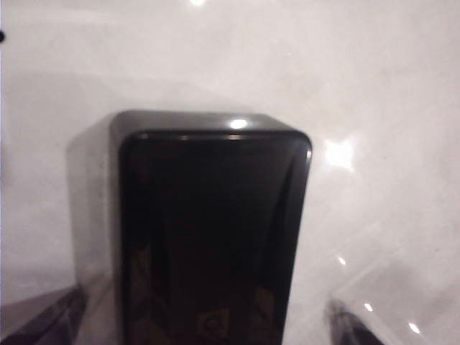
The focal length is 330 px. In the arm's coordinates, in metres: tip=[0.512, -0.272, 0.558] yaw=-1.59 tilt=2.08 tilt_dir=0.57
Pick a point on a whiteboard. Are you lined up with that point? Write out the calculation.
Whiteboard: at (373, 86)
Spot straight below the gripper: (204, 304)
Offset right in the picture: about -0.012 m, ignoring height (the point only appears right of the landing spot because of the viewpoint)
Offset up in the picture: about 0.006 m
Picture right, in the arm's axes = (cos(yaw), sin(yaw)) = (cos(-1.59), sin(-1.59)) = (-0.019, -1.000)
Picture up, in the arm's axes = (-sin(yaw), cos(yaw)) = (1.000, -0.019)
Move = offset right * picture right + offset up * picture up = -0.012 * (-0.019, -1.000) + 0.006 * (1.000, -0.019) = (0.006, 0.012) m
Goal = tip + move = (0.512, -0.272) + (0.006, 0.012) = (0.518, -0.260) m
Distance to move = sqrt(0.006^2 + 0.012^2) = 0.013 m
Lined up (within 0.02 m)? 0.013 < 0.02, so yes
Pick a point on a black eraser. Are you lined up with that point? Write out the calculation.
Black eraser: at (213, 231)
Spot straight below the gripper: (204, 304)
Offset right in the picture: about -0.012 m, ignoring height (the point only appears right of the landing spot because of the viewpoint)
Offset up in the picture: about -0.012 m, ignoring height (the point only appears above the landing spot because of the viewpoint)
Picture right, in the arm's axes = (cos(yaw), sin(yaw)) = (cos(-1.59), sin(-1.59)) = (-0.019, -1.000)
Picture up, in the arm's axes = (-sin(yaw), cos(yaw)) = (1.000, -0.019)
Move = offset right * picture right + offset up * picture up = -0.012 * (-0.019, -1.000) + (-0.012) * (1.000, -0.019) = (-0.012, 0.012) m
Goal = tip + move = (0.512, -0.272) + (-0.012, 0.012) = (0.500, -0.260) m
Distance to move = sqrt((-0.012)^2 + 0.012^2) = 0.017 m
Lined up (within 0.02 m)? 0.017 < 0.02, so yes
